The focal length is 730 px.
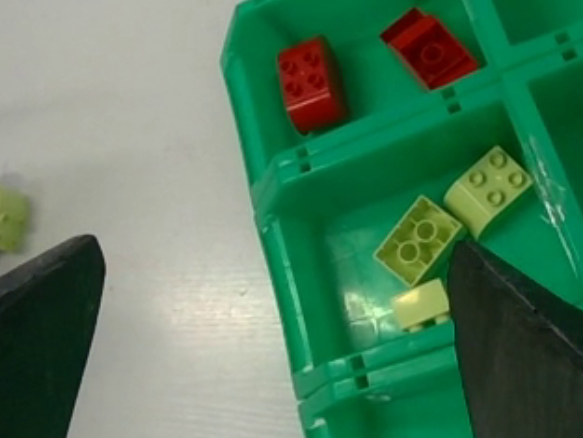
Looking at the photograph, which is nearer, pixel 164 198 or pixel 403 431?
pixel 403 431

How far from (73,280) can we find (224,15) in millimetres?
459

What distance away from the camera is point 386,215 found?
0.463 meters

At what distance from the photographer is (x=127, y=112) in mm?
575

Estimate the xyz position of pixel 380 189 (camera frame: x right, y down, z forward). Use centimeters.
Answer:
(5.5, -1.9, 44.9)

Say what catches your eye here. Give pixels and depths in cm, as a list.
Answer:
- green tray (241,94): 48.5 cm

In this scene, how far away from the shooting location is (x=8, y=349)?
0.105 metres

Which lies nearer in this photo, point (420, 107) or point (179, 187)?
point (420, 107)

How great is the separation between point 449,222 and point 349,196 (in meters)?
0.062

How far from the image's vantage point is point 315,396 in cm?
39.6

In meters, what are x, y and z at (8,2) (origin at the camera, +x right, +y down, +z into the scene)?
(-0.263, -0.201, 0.667)

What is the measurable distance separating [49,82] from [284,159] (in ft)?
0.976

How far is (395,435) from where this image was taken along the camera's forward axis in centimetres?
42.8

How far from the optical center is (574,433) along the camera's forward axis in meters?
0.081

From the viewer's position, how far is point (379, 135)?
39.6 cm

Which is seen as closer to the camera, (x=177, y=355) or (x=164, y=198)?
(x=177, y=355)

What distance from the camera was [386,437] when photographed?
0.429m

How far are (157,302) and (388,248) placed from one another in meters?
0.179
